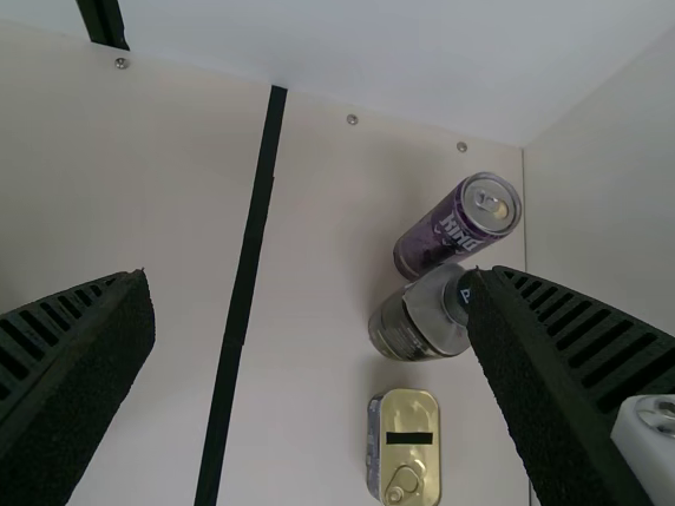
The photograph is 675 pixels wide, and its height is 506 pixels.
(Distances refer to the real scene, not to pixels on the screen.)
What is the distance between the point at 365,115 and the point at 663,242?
331 mm

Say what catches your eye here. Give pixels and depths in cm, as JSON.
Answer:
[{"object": "bottle", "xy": [420, 316], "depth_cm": 35.3}]

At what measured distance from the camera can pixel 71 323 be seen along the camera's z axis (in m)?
0.086

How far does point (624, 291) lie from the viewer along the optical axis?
398mm

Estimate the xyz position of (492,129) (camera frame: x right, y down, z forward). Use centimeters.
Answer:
(18.9, -15.1, 55.9)

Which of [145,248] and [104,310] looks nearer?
[104,310]

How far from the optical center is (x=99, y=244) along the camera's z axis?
43.2cm

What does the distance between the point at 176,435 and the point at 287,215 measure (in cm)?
23.2

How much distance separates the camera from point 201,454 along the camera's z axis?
399 mm

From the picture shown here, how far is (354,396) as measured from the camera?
0.445 m

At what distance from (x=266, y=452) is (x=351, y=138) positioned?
0.340 m

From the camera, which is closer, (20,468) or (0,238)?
(20,468)

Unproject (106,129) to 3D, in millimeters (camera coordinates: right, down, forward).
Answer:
(-233, -125, 467)

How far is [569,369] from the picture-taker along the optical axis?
0.073 m

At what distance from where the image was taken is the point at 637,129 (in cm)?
41.6

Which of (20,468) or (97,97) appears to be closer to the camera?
(20,468)

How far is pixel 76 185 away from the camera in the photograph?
0.443 m

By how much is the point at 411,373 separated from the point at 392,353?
0.050m
